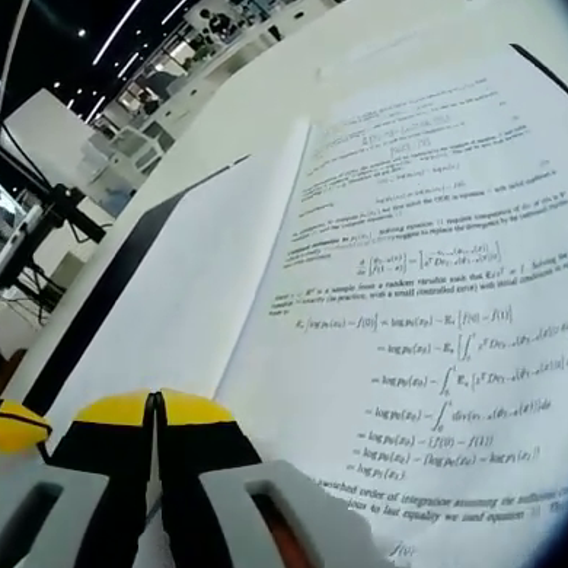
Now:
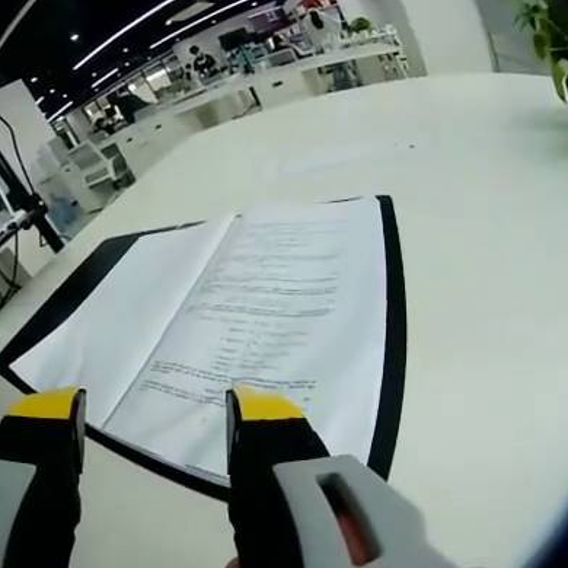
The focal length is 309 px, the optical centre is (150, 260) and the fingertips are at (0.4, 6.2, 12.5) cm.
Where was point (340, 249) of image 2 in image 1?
[514, 117]
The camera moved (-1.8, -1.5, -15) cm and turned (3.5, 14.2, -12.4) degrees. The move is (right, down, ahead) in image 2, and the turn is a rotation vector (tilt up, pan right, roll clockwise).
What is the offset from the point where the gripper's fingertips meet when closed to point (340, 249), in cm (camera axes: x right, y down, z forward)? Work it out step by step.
Same point in image 1: (514, 117)
Lens distortion: too large to triangulate
Depth ≈ 24.1 cm
Right of the camera ≈ 17.1 cm
Down from the camera ≈ -1.0 cm
Offset = (right, down, depth) − fingertips = (17.1, -1.0, 24.1) − (0.4, 6.2, 12.5) = (16.7, -7.2, 11.6) cm
Would closing now pinch that exact spot? no
